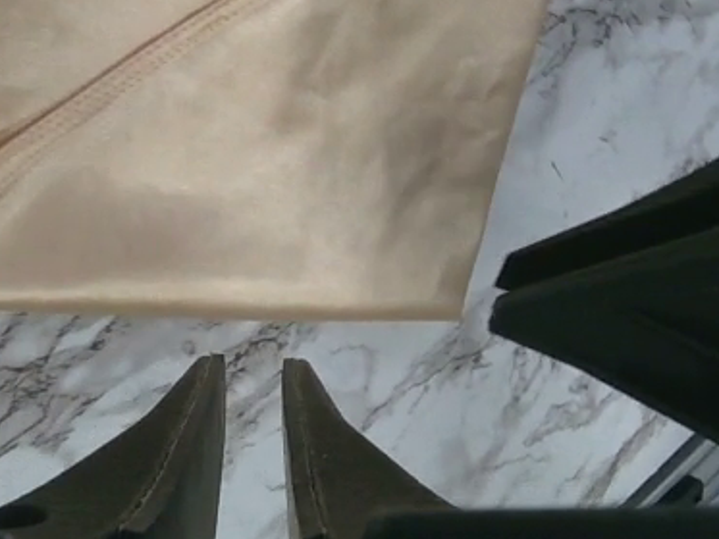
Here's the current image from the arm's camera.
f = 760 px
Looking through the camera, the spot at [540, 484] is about 435 mm away.
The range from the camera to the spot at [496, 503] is 411 mm.
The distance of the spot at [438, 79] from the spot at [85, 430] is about 181 mm.
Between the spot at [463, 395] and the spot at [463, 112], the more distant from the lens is the spot at [463, 395].
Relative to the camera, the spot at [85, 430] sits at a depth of 237 mm.
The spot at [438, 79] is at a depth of 292 mm.
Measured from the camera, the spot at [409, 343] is 331 mm away.
